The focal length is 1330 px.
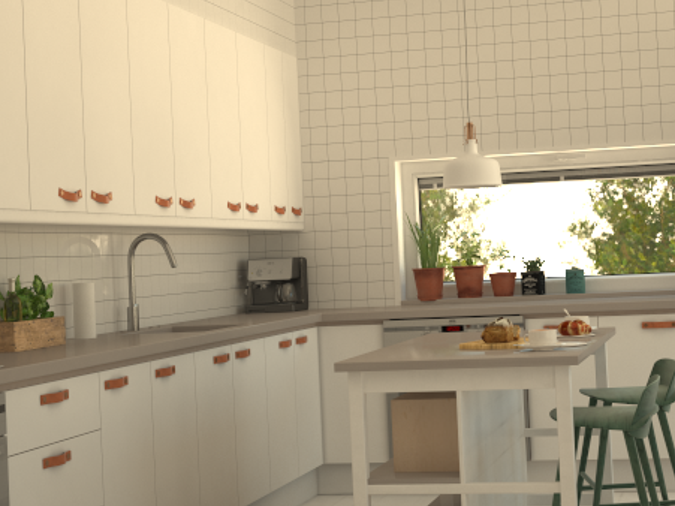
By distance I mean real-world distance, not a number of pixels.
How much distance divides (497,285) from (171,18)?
2369 millimetres

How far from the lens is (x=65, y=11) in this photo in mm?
4848

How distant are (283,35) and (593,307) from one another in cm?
227

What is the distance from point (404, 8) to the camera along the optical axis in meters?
7.22

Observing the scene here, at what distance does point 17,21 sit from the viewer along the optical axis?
14.8 feet

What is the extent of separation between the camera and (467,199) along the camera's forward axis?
288 inches

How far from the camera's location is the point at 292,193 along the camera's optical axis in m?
7.21

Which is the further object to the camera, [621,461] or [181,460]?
[621,461]

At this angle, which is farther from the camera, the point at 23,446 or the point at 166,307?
the point at 166,307

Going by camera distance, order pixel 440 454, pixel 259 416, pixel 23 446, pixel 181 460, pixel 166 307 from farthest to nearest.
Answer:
1. pixel 166 307
2. pixel 259 416
3. pixel 181 460
4. pixel 440 454
5. pixel 23 446

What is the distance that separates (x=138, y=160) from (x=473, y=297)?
2.40 metres

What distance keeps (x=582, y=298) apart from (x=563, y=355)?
2881 millimetres

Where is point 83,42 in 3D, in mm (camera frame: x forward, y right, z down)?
(4967, -931, -775)

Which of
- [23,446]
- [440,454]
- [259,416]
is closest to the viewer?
[23,446]

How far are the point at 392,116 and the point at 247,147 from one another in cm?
102

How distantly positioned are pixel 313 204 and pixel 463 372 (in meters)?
3.24

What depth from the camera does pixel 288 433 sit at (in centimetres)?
628

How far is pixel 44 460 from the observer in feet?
13.5

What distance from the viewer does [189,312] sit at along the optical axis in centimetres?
666

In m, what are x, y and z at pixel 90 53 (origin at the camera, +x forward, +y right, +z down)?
(5.02, -0.91, -0.74)

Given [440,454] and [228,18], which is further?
[228,18]

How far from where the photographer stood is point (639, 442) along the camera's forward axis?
4542 mm

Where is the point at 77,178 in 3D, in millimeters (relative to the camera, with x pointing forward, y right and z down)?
(4881, -934, -269)
